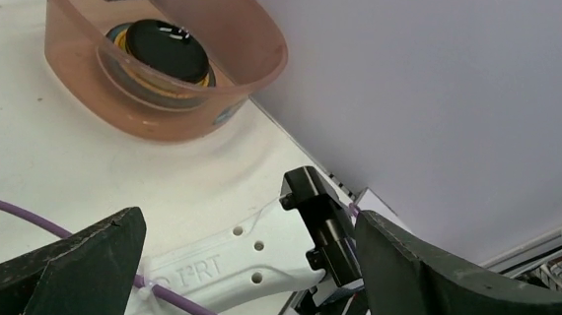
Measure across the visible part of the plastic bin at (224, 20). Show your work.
Actual size ~ 41.5 cm
Edges: (45, 43), (285, 43)
Size in the image = 285 - 45 = 240 px
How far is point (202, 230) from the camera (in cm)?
59.4
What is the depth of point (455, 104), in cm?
71.2
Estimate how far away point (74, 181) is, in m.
0.529
